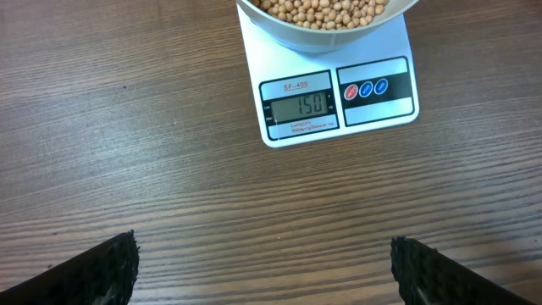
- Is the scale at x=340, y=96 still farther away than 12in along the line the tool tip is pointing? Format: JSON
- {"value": false}
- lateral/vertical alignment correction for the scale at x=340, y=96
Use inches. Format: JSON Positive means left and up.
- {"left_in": -2.5, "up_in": 0.3}
